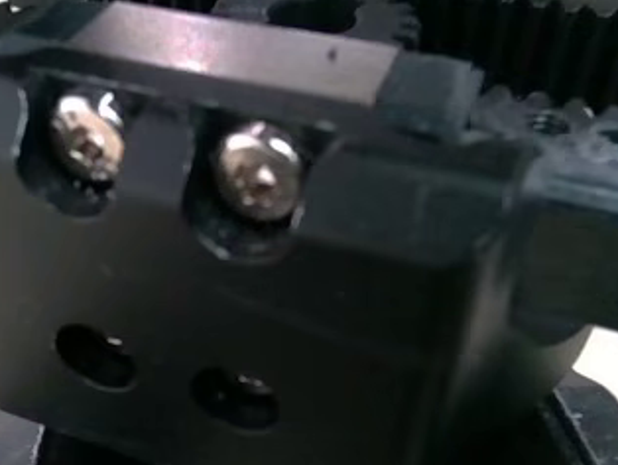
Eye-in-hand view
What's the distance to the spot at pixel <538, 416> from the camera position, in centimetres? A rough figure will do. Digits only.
7
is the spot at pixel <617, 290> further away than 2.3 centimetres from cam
yes
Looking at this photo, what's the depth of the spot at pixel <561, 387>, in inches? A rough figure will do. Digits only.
3
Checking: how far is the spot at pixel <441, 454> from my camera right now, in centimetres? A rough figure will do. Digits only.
6
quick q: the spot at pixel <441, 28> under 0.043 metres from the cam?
no
